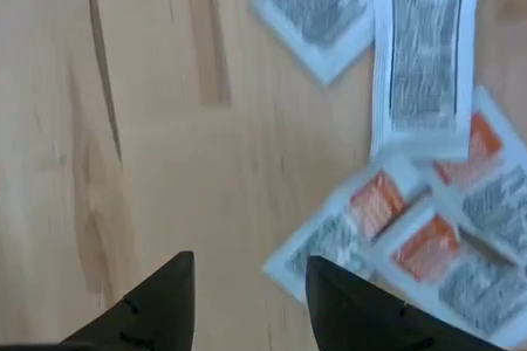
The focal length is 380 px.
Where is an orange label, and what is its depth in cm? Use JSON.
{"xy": [429, 252], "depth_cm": 13.0}
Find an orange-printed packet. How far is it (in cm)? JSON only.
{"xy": [478, 290], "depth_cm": 12.8}
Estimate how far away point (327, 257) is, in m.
0.135
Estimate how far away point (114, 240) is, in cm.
14.6
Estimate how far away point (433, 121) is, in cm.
12.4
